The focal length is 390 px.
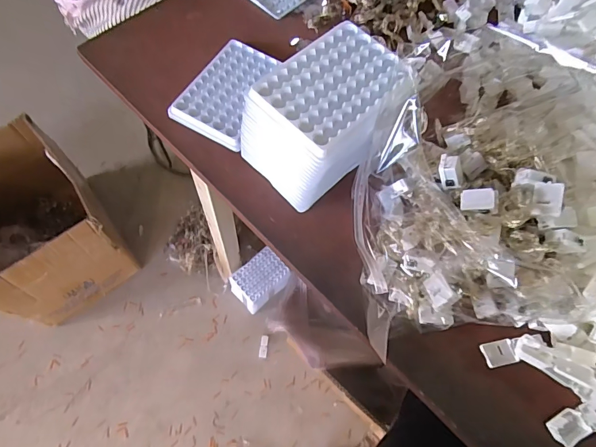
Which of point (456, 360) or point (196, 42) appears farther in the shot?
point (196, 42)

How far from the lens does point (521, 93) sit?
0.445 m

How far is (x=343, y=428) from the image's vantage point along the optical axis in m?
0.950

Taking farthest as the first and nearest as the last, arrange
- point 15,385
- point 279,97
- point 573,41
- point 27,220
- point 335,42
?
point 27,220 → point 15,385 → point 573,41 → point 335,42 → point 279,97

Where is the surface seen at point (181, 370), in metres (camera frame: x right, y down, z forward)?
(-0.301, 0.377, 0.984)

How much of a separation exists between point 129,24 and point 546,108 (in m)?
0.496

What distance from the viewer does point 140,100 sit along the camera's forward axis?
435 mm

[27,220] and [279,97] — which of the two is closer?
[279,97]

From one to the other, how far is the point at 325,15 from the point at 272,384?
83.9 centimetres

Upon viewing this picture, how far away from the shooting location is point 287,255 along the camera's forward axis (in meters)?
0.371

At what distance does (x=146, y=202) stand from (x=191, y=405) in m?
0.584

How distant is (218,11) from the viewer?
0.502 m

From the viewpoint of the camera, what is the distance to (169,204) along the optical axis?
3.701 ft

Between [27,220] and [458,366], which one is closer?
[458,366]

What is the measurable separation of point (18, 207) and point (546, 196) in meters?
1.206

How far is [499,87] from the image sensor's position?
0.457 m

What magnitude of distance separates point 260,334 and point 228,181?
2.361 ft

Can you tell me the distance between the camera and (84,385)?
0.951 meters

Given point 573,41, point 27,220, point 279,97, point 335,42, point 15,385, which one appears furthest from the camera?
point 27,220

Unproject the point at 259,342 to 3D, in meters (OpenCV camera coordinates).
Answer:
(-0.103, 0.315, 1.022)

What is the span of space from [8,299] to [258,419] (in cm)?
62.8

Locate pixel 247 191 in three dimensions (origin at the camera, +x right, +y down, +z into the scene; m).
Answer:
(-0.051, -0.032, 0.389)

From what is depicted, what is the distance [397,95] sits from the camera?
0.335m
